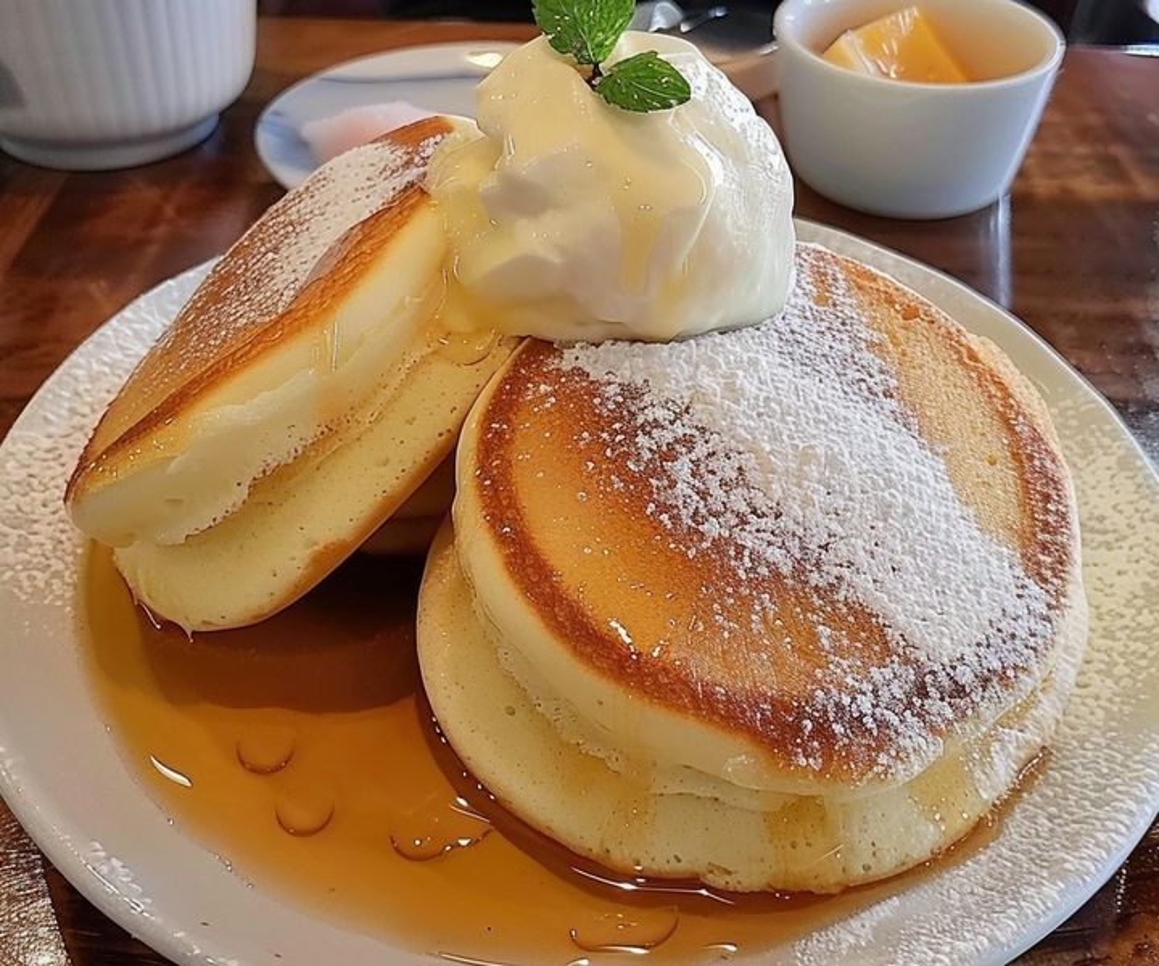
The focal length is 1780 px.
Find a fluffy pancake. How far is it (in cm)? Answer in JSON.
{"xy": [689, 800], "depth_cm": 28.9}
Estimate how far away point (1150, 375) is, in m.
0.428
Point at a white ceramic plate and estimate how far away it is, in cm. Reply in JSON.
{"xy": [371, 86], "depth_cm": 52.6}
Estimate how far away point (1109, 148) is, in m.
0.544
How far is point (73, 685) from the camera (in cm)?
31.2
